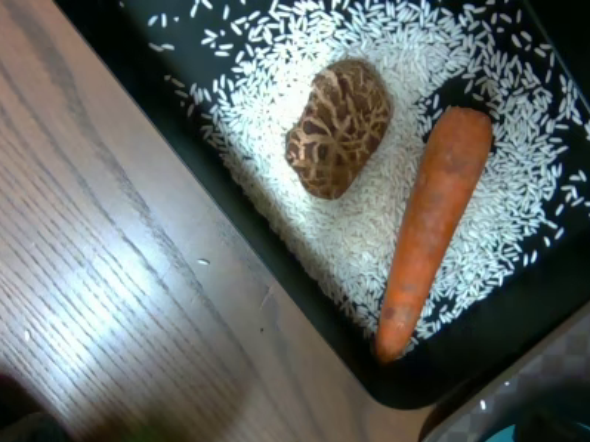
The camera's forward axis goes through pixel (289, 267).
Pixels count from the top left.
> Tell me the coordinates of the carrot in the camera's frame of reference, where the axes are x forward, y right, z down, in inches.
(8.5, 3.0, -2.2)
